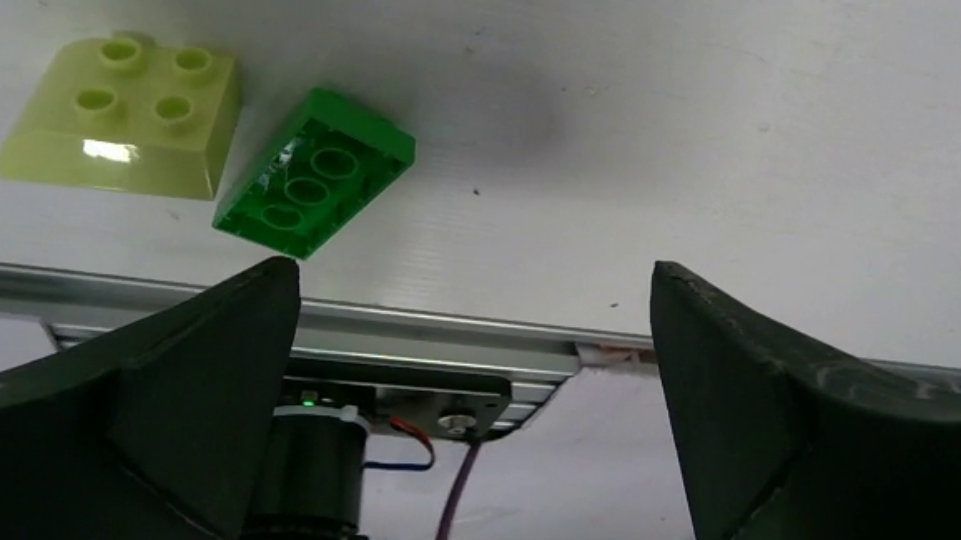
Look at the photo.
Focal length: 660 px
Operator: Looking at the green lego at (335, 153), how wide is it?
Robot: 3.2 centimeters
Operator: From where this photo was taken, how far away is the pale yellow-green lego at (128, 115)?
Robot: 14.5 centimeters
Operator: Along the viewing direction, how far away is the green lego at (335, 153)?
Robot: 18.1 centimeters
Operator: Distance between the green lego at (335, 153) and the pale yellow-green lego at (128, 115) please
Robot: 5.3 centimeters
